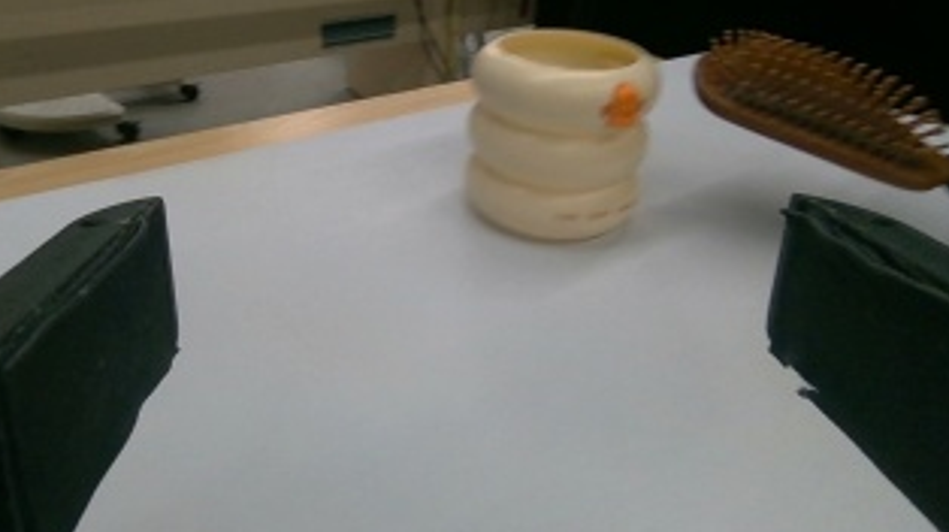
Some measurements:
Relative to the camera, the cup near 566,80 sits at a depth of 324 millimeters.
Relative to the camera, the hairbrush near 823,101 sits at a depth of 339 millimeters.
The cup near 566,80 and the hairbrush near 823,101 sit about 139 millimeters from each other.
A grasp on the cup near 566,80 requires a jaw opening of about 96 millimeters.
